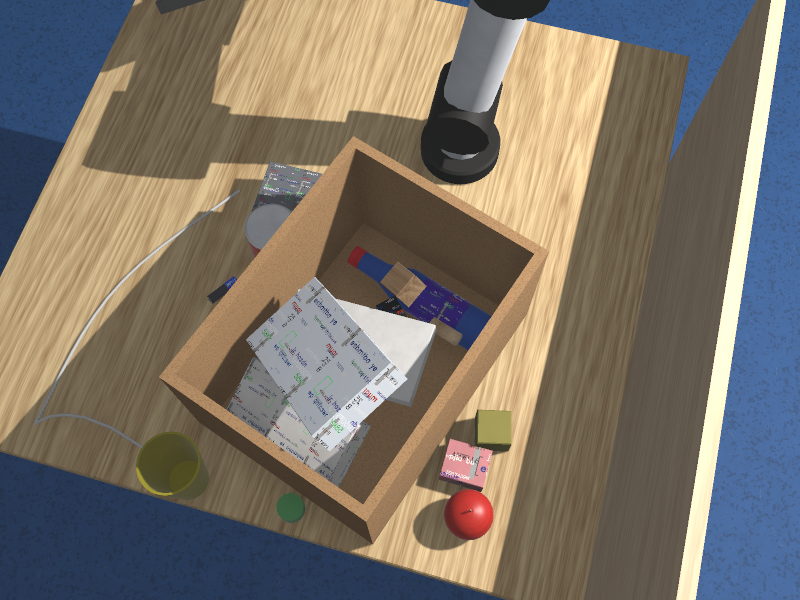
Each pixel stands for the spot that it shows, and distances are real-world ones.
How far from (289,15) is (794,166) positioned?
1569mm

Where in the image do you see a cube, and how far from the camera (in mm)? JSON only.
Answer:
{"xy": [403, 284], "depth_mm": 1147}

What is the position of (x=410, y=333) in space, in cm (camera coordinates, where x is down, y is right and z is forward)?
(4.4, 1.4, 115.4)

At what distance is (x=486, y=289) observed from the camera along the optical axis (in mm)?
1295

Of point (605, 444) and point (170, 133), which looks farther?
point (170, 133)

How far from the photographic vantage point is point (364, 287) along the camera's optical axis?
1.329 metres

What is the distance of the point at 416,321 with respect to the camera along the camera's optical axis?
1.159m

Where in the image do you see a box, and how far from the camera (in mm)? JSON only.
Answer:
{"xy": [465, 465], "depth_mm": 1198}

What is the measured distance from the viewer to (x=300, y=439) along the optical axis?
114.5 cm

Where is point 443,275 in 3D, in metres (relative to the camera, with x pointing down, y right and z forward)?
(-0.037, 0.065, 1.336)

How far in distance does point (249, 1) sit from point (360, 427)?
817mm

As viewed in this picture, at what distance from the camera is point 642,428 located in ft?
4.493

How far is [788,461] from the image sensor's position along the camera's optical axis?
213.4cm

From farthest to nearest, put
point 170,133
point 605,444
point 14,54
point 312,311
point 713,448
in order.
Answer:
point 14,54, point 170,133, point 605,444, point 312,311, point 713,448

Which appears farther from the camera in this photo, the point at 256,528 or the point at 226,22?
the point at 256,528

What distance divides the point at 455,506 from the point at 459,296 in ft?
0.979

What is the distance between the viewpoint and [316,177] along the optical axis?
4.386 ft

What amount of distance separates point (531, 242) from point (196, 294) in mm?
520

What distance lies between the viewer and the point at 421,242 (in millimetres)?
1296
